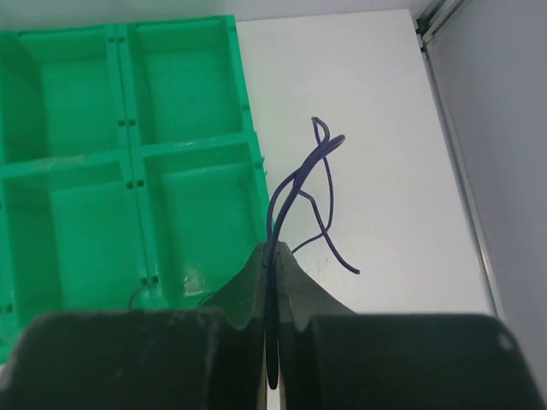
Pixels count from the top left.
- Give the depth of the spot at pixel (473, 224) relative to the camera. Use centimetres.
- Depth: 44.5 centimetres.
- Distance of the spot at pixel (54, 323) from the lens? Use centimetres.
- Approximately 3.3 centimetres.
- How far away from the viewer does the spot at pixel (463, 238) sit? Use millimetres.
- Estimated at 426 millimetres.
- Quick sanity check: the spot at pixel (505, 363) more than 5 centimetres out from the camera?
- Nope
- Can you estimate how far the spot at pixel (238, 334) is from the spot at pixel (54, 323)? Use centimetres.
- It comes to 2.0 centimetres.
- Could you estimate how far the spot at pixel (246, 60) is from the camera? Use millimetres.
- Around 431 millimetres.
